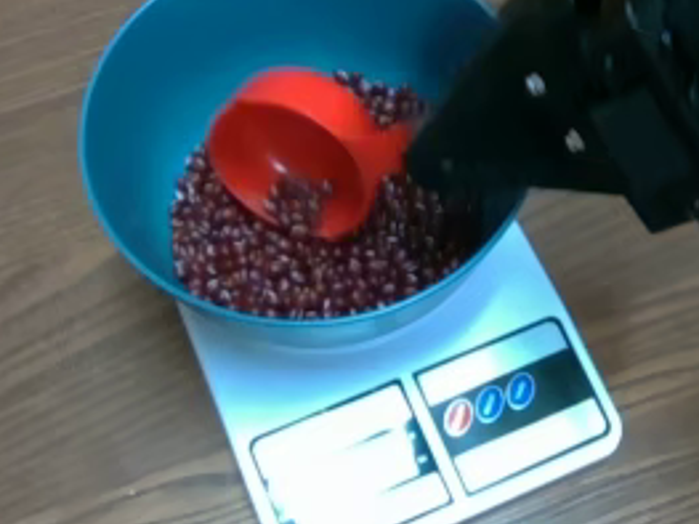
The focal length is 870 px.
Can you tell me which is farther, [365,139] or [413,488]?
[413,488]

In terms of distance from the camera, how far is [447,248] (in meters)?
0.35

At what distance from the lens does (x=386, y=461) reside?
34.5 centimetres

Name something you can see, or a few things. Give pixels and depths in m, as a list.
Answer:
- white scale (341, 485): 0.342 m

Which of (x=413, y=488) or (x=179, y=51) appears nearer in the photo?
(x=413, y=488)

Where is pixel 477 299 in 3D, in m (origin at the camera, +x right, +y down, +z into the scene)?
(0.055, 0.016, 0.370)

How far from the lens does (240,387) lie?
0.36 m

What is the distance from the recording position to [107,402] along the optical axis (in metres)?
0.38

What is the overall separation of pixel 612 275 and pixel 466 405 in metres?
0.10

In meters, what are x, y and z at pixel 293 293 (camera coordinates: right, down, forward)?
(-0.021, 0.013, 0.336)

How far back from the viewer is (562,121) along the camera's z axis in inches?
9.79

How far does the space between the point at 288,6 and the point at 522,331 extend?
0.552 feet

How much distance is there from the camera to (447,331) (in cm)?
36.5

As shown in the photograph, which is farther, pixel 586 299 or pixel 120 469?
pixel 586 299

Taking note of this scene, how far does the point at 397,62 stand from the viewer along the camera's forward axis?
386 mm

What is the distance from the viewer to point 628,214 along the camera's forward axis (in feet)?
1.35

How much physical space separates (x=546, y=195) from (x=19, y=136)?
264 mm

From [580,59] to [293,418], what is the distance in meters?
0.19
